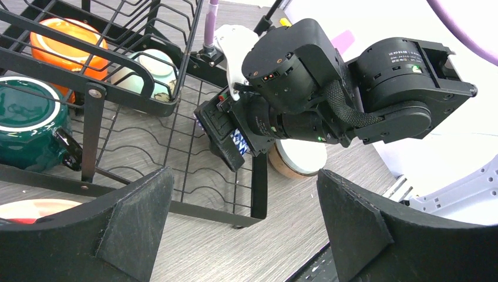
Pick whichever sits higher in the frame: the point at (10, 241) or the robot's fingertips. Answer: The robot's fingertips are higher in the frame.
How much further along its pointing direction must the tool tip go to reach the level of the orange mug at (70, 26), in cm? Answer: The orange mug at (70, 26): 25 centimeters.
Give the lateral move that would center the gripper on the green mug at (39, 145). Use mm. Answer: Just about 228 millimeters left.
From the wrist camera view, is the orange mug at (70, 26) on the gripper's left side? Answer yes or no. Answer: yes
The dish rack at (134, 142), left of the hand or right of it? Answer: Left!
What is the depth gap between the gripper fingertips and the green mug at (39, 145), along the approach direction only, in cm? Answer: About 9 centimeters, forward only.
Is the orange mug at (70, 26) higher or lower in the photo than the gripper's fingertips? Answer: In the photo, the orange mug at (70, 26) appears higher than the gripper's fingertips.
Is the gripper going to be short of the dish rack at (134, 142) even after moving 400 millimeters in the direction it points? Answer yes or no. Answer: no
